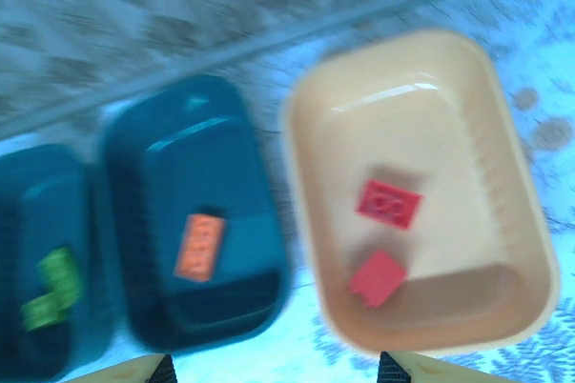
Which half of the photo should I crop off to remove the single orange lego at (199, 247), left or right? left
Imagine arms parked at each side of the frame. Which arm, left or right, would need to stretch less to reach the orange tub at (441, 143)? right
